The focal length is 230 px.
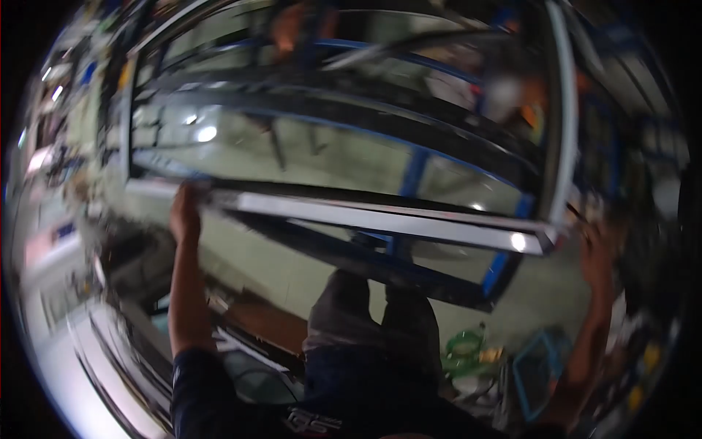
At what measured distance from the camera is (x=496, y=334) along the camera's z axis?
1309 mm

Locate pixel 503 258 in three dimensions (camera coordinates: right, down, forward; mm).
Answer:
(345, 85, 426)

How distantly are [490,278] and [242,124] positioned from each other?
1488 mm

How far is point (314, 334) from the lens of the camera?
583 millimetres

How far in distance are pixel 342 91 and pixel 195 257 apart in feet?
1.492

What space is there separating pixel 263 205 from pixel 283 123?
0.917 m

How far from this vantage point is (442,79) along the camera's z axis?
0.889 m

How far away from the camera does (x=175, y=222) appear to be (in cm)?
41.4

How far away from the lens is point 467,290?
466mm

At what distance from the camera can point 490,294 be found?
1.490 feet

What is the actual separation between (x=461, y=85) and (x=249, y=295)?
2.064m

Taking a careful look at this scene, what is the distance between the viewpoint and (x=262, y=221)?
568mm

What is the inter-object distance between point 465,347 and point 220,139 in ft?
8.370

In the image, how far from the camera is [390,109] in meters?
0.364

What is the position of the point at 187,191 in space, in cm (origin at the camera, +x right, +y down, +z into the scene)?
(-38.1, -6.8, 41.6)

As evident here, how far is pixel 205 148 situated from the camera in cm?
178.8

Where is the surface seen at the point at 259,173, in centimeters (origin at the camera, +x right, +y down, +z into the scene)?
(-54.6, -28.2, 122.3)
